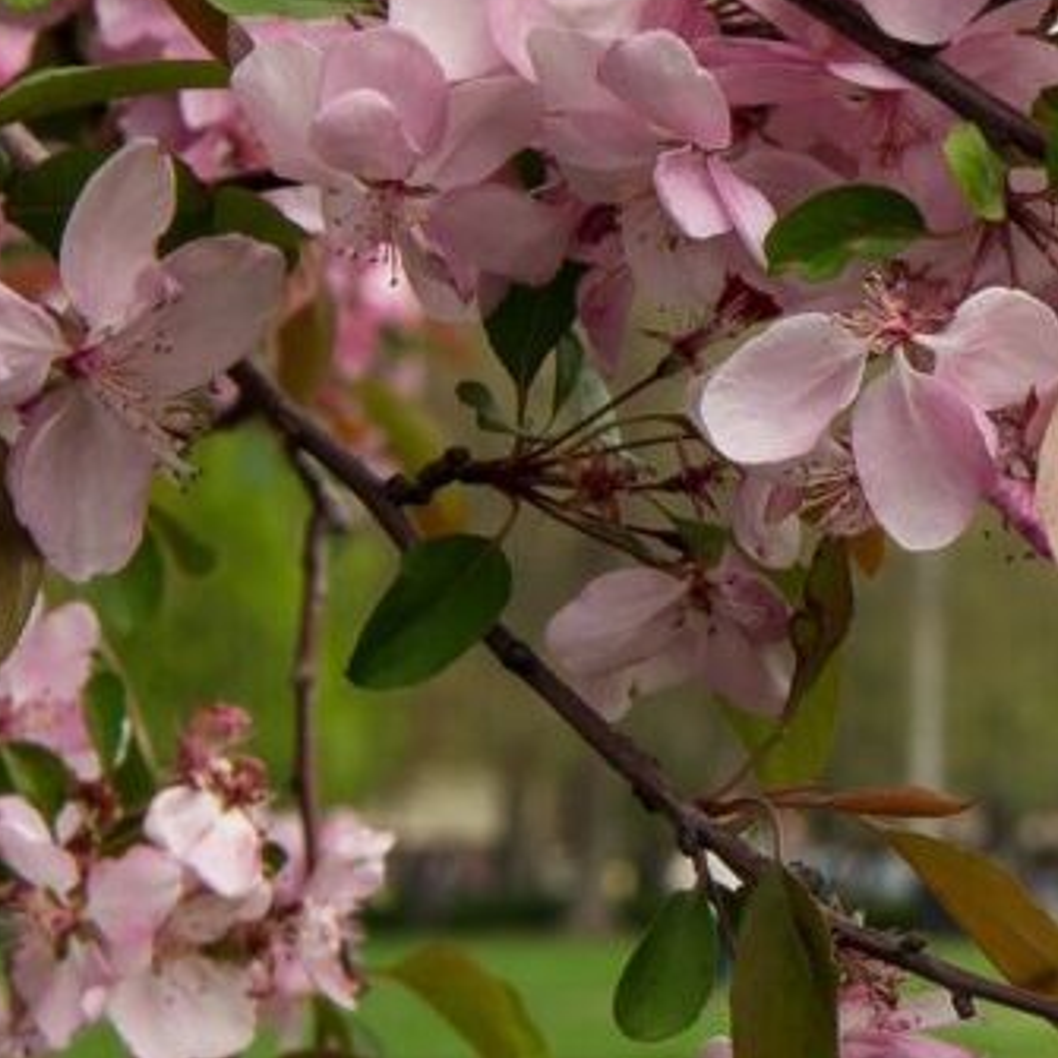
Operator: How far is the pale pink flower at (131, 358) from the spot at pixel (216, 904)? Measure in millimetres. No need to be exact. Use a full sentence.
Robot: A string stretched from the pale pink flower at (131, 358) to the spot at pixel (216, 904) would measure 242 millimetres.
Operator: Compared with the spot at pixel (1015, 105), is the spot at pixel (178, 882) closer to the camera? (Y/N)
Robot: N
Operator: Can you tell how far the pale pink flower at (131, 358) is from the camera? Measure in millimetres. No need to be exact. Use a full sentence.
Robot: The range from the camera to the pale pink flower at (131, 358) is 664 millimetres.
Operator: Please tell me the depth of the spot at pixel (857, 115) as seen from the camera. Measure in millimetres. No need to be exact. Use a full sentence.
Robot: The camera sees the spot at pixel (857, 115) at a depth of 645 millimetres.
